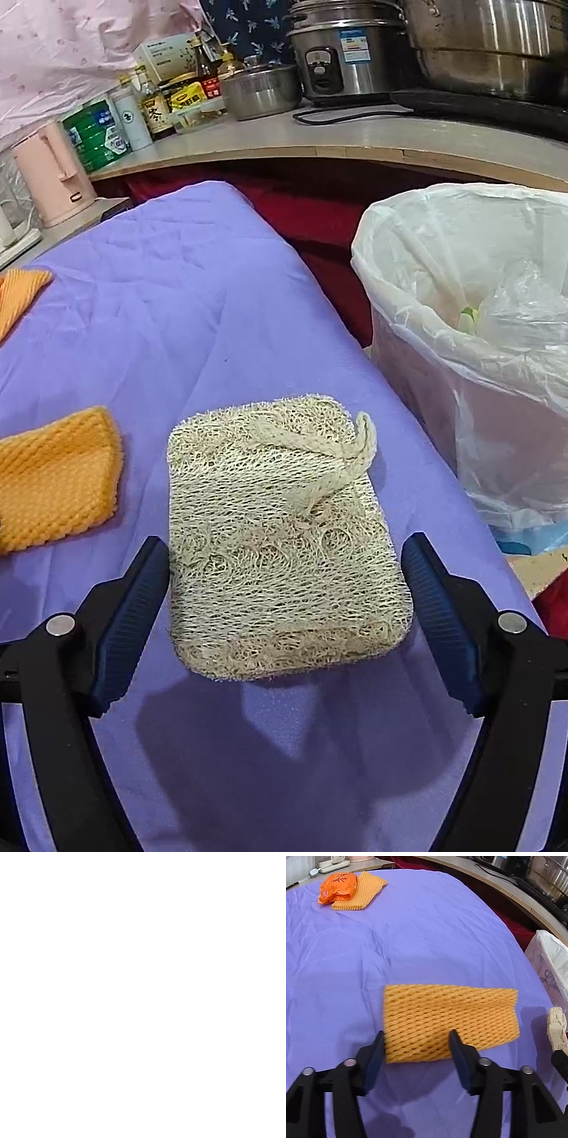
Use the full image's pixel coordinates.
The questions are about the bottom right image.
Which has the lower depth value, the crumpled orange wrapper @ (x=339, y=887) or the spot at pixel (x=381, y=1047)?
spot at pixel (x=381, y=1047)
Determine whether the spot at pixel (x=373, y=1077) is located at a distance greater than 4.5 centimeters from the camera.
yes
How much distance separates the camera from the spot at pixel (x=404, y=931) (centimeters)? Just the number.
18.7
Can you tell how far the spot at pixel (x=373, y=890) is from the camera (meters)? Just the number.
0.218
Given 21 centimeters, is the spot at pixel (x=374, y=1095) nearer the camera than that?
yes
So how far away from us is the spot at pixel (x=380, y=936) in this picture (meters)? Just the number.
0.173
